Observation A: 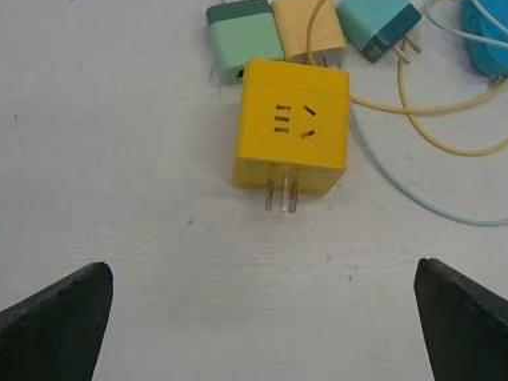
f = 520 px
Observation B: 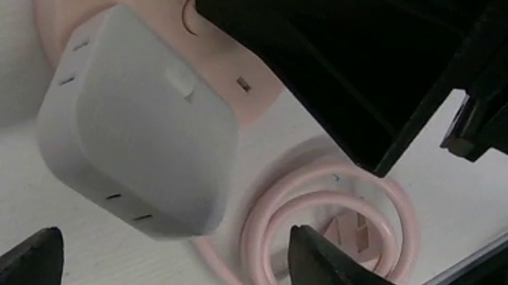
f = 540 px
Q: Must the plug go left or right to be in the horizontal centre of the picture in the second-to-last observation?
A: left
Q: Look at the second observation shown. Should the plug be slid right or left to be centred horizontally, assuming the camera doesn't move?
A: right
